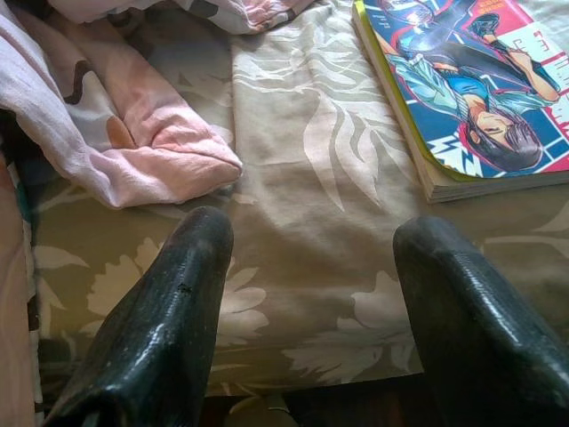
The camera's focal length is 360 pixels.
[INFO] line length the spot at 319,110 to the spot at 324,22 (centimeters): 11
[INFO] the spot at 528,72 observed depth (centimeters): 27
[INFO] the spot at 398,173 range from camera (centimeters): 22
